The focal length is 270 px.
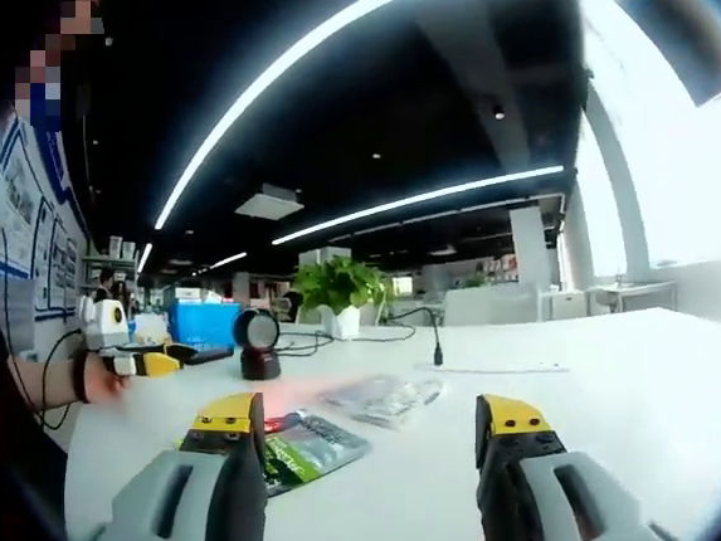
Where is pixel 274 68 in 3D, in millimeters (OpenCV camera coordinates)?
(-676, -1503, 1500)

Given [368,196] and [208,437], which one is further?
[368,196]

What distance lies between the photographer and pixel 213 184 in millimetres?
3553

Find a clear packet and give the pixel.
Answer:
[384, 396]

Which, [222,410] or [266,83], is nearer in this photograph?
[222,410]

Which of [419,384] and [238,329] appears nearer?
[419,384]

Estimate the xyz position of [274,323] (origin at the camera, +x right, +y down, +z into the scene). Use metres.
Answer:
(-0.167, 0.103, 0.493)

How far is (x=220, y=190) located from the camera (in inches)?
148.46

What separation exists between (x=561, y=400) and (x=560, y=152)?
3.918 m

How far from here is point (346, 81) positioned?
6.573 feet

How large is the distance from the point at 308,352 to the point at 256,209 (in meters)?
4.115

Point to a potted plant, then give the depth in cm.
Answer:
(337,290), 93.2 cm

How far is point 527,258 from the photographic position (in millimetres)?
4501

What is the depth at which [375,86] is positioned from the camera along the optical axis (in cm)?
206.6

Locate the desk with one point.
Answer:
(617, 388)

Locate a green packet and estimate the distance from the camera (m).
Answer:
(301,447), 0.204 m

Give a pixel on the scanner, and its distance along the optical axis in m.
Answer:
[259,341], 0.462 m

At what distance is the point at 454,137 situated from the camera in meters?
2.768

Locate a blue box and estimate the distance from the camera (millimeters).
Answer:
[204,322], 677 millimeters

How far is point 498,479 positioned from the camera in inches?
1.97

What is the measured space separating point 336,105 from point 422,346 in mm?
2532

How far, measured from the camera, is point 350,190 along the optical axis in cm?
411.8

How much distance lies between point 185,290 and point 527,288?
121.1 cm
